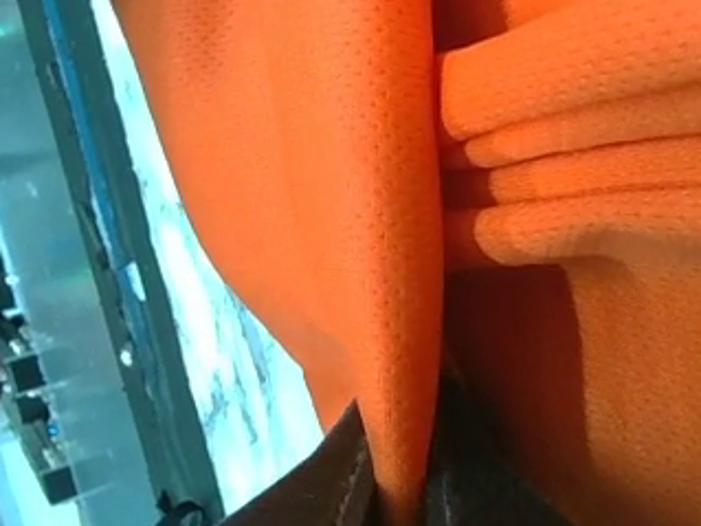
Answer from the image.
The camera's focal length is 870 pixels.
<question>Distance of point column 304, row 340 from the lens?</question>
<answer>147 mm</answer>
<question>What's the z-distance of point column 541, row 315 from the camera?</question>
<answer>108 mm</answer>
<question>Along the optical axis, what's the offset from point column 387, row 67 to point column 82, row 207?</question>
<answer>309 mm</answer>
